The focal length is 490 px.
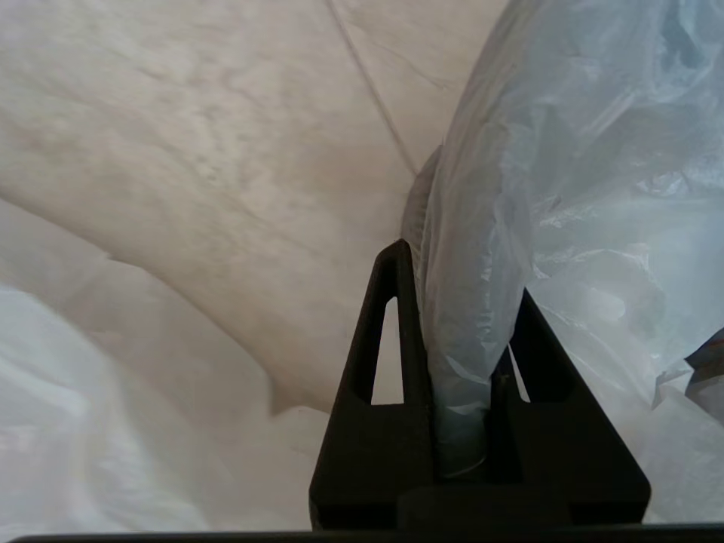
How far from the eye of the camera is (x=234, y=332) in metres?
0.390

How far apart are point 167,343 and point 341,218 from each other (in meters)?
0.161

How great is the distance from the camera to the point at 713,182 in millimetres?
187

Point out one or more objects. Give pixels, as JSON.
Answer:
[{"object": "bag", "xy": [470, 249]}]

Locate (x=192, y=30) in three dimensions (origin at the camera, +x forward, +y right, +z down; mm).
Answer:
(367, -122, -174)

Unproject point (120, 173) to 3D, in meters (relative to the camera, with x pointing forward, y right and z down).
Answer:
(0.376, -0.177, -0.072)

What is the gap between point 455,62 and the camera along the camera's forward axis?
14.65 inches

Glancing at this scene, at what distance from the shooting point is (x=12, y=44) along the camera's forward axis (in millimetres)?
361

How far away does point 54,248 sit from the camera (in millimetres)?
376

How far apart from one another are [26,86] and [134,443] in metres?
0.285

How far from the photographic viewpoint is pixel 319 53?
14.65 inches

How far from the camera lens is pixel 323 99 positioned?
378 mm

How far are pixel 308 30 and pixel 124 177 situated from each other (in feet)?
0.571

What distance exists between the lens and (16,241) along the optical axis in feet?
1.236

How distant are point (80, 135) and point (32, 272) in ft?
0.349
